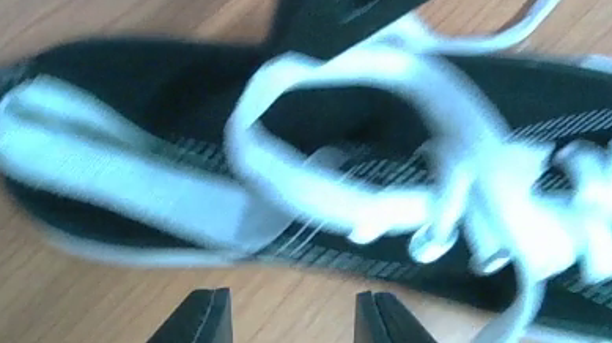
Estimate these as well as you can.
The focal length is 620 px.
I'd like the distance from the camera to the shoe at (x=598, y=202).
Around 157 mm.
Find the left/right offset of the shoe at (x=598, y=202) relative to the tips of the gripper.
78 mm to the right.
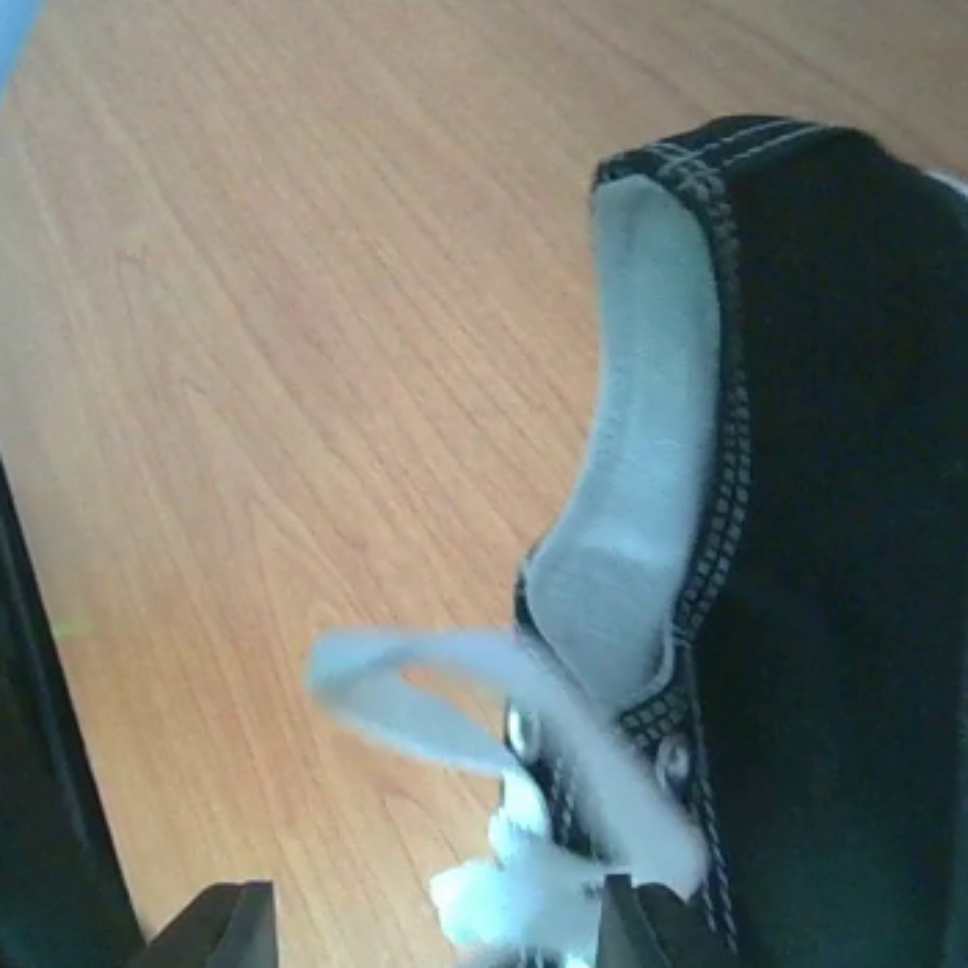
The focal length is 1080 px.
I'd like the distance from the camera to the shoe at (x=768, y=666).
Around 169 mm.
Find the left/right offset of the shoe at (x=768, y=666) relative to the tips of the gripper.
52 mm to the right.
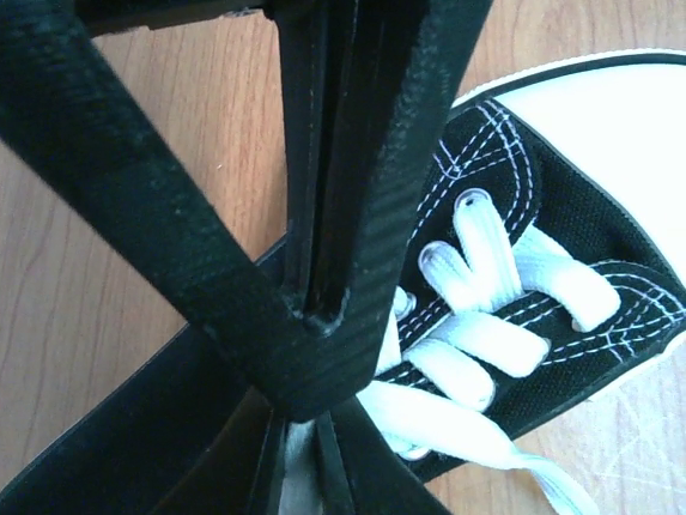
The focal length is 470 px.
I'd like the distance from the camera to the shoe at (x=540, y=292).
Around 105 mm.
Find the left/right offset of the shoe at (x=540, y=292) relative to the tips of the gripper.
54 mm to the right.
